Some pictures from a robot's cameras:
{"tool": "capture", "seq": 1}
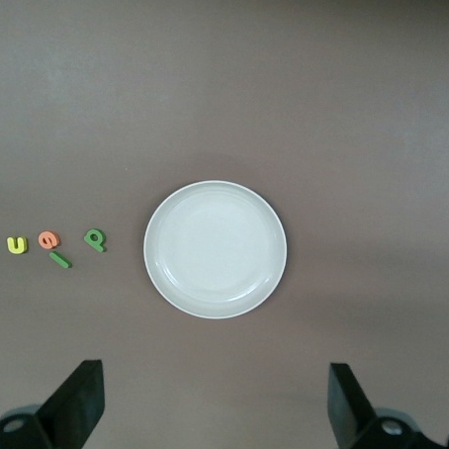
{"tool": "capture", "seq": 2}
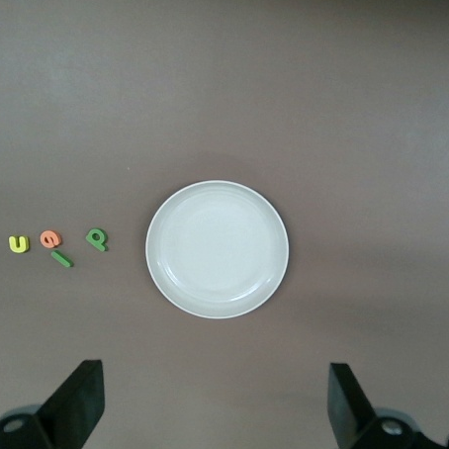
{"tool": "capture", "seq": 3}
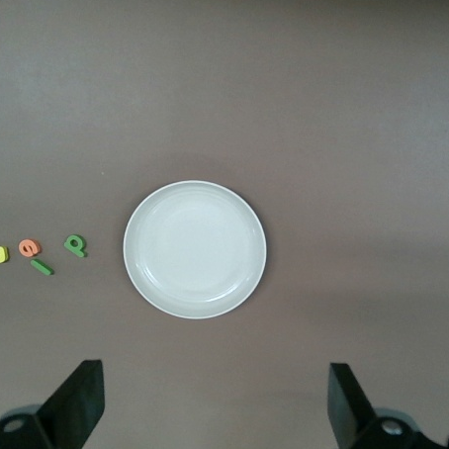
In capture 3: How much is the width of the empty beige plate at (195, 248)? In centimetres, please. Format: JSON {"estimate_cm": 19.9}
